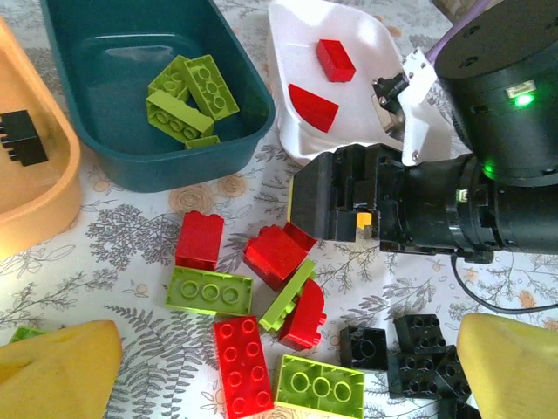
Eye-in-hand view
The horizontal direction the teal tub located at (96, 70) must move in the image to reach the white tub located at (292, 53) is right.
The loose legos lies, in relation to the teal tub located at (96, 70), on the right side of it in the image.
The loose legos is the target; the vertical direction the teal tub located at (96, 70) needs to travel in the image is down.
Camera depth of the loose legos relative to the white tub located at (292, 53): closer.
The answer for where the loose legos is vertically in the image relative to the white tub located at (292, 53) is down.
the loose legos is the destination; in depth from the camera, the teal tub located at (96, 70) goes closer
